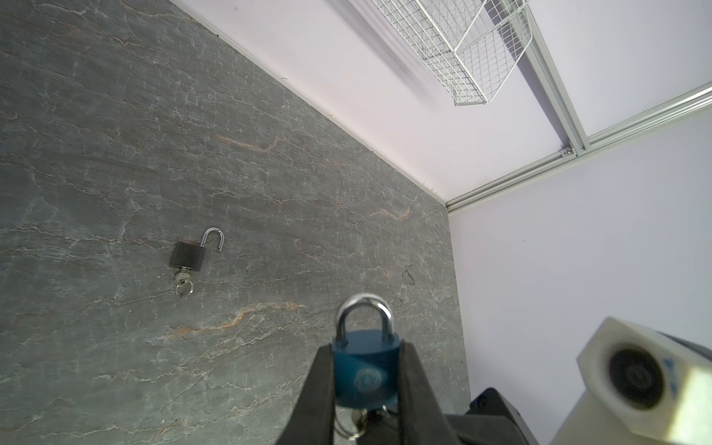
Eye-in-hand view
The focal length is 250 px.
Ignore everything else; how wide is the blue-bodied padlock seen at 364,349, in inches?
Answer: 0.9 in
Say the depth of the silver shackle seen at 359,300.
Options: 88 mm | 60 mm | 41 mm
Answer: 88 mm
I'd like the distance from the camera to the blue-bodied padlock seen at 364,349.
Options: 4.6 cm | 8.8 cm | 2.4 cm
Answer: 8.8 cm
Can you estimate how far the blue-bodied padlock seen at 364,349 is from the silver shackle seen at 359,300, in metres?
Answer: 0.016 m
